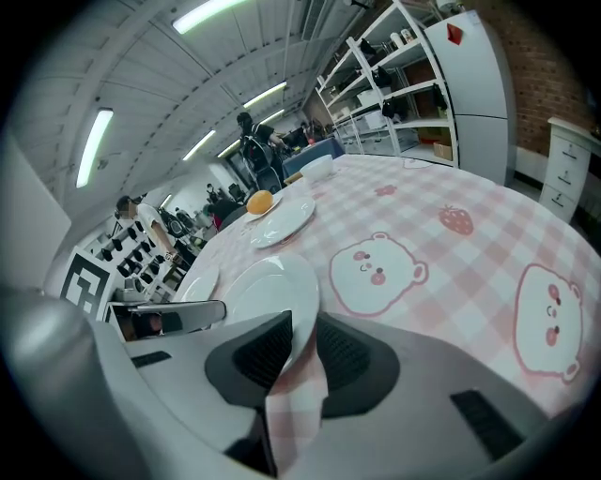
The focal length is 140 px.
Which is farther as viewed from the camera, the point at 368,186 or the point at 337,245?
the point at 368,186

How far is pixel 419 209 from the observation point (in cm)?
13.7

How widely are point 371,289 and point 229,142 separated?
646.3cm

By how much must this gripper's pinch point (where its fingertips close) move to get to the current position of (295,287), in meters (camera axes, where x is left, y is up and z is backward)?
(0.001, 0.005, -0.039)

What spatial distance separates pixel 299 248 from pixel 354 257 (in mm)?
83

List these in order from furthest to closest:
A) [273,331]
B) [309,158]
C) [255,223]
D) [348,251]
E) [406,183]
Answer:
[309,158]
[255,223]
[406,183]
[348,251]
[273,331]

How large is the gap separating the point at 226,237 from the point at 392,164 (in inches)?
20.60

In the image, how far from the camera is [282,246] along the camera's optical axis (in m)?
0.228

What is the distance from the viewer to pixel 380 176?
0.233 meters

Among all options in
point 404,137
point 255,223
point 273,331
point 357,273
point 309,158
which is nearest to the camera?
point 273,331

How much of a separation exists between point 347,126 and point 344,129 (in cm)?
41.3

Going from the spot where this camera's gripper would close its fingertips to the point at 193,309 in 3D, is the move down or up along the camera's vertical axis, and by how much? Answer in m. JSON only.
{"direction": "down", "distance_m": 0.020}

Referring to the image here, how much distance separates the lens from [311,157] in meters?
1.316

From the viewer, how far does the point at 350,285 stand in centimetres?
12.2

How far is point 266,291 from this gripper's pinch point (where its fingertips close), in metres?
0.075

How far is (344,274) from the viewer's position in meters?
0.133

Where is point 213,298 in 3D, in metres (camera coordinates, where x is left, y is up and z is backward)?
(0.159, -0.100, -0.217)

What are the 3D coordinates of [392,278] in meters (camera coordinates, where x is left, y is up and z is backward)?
(-0.074, -0.031, -0.105)

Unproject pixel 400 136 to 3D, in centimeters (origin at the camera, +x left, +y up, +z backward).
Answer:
(-149.4, 163.5, -161.7)

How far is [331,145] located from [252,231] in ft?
4.526

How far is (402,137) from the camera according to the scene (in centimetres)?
162.7

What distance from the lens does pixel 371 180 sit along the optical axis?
0.240 meters

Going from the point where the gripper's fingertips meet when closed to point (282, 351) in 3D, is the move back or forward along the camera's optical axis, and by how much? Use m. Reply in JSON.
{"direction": "back", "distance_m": 0.028}

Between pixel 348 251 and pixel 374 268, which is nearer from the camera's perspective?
pixel 374 268

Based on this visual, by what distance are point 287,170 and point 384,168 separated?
1291 mm

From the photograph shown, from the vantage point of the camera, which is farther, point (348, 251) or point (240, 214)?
point (240, 214)

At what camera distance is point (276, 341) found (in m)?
0.075
